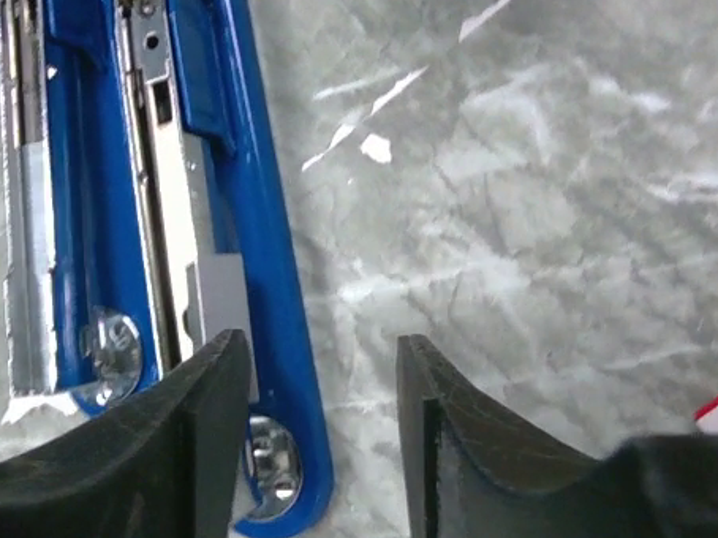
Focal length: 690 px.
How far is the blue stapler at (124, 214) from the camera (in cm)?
18.2
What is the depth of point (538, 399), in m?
0.16
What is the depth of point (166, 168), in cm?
16.8
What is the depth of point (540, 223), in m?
0.16
